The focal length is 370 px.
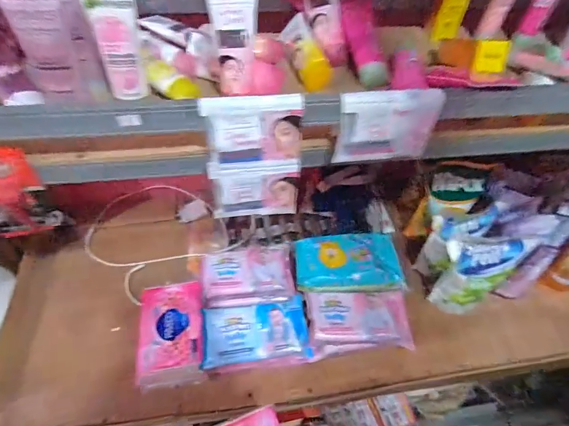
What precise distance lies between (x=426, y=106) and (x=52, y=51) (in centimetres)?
41.7

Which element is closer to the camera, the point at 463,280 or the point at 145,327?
the point at 145,327

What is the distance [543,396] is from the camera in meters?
1.030

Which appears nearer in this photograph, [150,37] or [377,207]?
[150,37]

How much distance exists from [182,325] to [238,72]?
436mm

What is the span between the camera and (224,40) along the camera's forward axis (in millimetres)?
444

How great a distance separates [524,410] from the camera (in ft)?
3.512

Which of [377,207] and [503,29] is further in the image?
[377,207]

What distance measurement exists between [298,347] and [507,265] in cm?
41.0

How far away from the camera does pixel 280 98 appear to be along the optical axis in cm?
39.3

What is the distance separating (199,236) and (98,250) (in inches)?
9.07

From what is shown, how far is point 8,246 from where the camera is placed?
920mm

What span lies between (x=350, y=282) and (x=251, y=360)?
0.721 feet

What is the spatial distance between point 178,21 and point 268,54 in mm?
145

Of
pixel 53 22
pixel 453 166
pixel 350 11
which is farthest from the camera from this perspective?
pixel 453 166

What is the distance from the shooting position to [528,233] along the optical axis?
2.373 feet

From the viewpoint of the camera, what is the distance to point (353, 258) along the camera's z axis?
2.257 feet

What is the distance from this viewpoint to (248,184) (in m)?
0.450

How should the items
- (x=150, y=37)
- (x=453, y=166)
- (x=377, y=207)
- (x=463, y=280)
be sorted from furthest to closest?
(x=377, y=207) > (x=453, y=166) > (x=463, y=280) > (x=150, y=37)

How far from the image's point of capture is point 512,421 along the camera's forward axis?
43.08 inches

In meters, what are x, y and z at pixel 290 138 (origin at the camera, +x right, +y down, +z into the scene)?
(0.007, -0.086, 0.421)

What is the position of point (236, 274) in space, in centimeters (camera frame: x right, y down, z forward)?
(-9.0, 11.6, 68.5)

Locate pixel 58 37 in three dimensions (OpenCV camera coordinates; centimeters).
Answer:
(-24.0, -18.7, 38.9)
